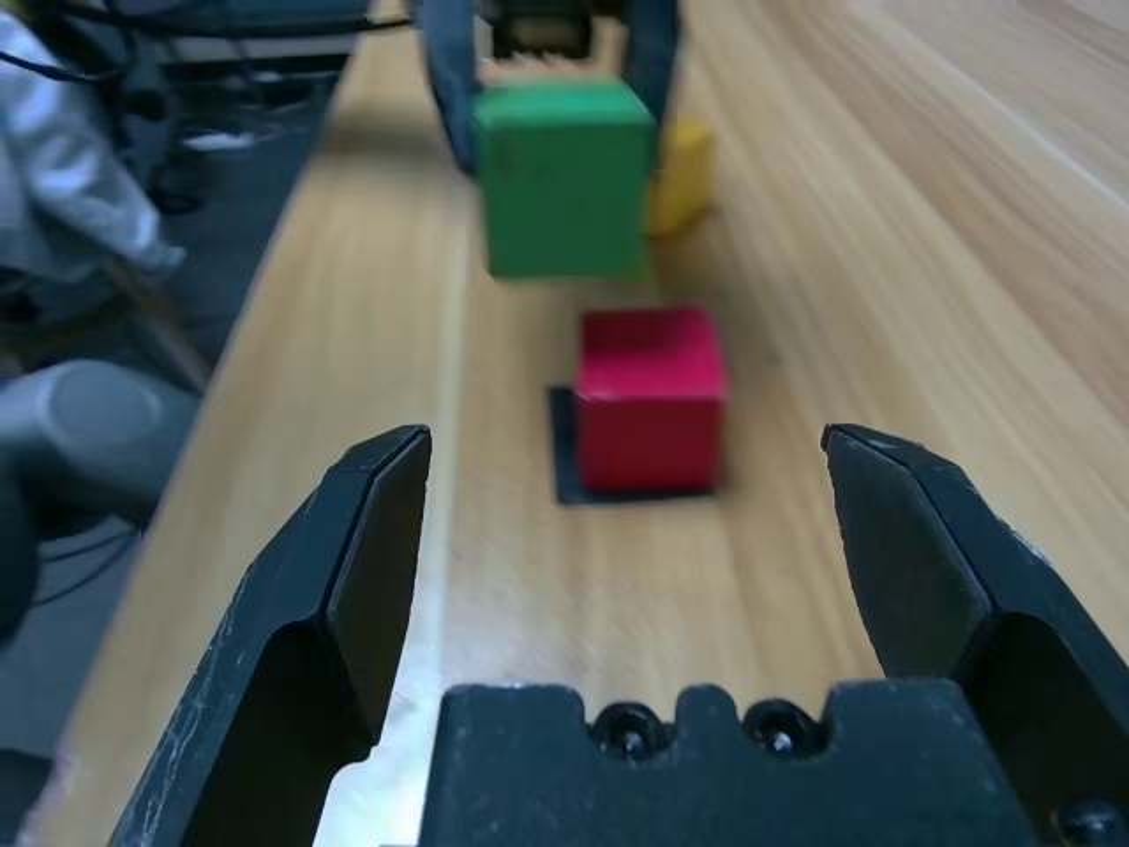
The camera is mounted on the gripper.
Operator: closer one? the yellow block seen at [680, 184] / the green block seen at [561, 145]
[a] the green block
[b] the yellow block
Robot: [a] the green block
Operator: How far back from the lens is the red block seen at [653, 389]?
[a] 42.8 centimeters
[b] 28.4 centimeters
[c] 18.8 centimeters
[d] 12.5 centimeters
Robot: [c] 18.8 centimeters
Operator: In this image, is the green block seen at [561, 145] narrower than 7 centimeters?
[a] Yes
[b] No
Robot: [a] Yes
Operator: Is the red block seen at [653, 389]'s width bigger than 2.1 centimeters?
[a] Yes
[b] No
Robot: [a] Yes
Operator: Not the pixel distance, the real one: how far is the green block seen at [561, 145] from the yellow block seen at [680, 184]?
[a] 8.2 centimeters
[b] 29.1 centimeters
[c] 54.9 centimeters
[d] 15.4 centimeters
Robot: [d] 15.4 centimeters
